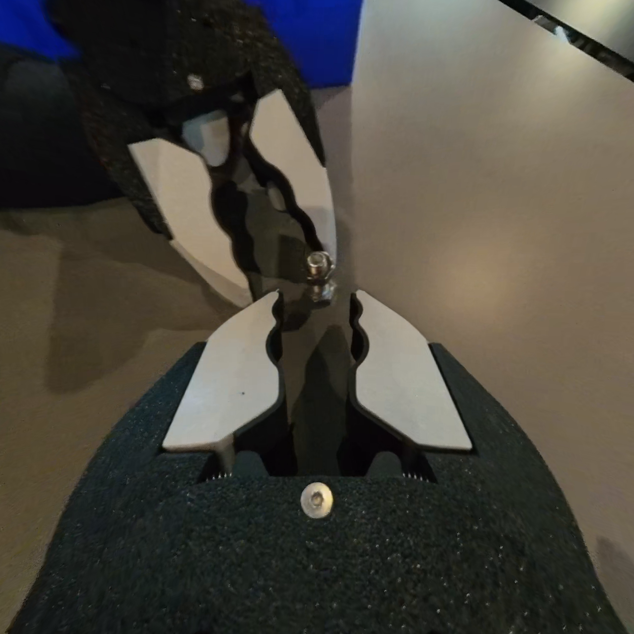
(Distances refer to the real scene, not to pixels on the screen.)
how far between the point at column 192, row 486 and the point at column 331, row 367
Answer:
approx. 10.1 cm
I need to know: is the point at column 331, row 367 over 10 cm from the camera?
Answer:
yes
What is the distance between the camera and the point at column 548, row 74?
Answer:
approx. 22.8 cm
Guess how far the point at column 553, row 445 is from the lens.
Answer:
approx. 12.8 cm
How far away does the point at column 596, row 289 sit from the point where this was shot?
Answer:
approx. 15.6 cm
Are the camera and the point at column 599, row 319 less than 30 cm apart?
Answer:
yes
